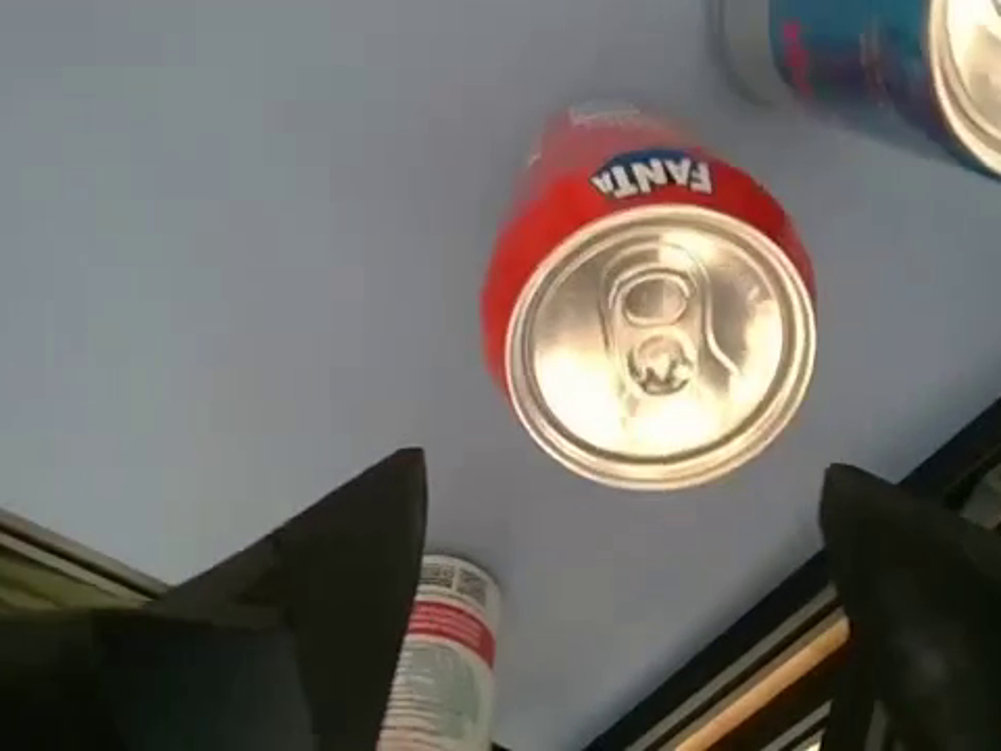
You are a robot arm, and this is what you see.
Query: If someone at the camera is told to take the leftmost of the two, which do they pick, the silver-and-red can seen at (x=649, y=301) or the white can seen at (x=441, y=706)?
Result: the white can
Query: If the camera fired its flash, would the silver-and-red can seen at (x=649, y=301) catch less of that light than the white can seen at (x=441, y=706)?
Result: no
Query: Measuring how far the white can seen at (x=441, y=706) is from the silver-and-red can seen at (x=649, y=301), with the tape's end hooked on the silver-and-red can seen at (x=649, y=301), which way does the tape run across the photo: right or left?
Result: left
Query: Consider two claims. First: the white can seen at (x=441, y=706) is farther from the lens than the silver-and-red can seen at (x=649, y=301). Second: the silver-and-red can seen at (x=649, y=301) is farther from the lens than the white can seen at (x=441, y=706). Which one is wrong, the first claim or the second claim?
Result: the second claim
